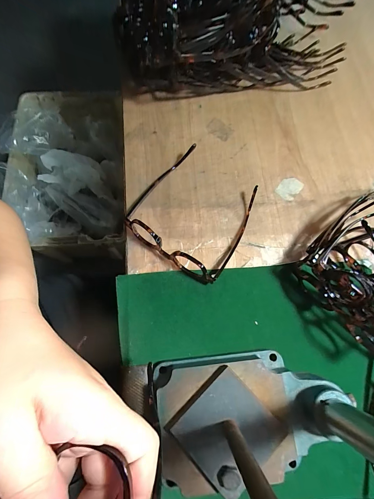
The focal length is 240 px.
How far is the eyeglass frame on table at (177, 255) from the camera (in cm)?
32.0
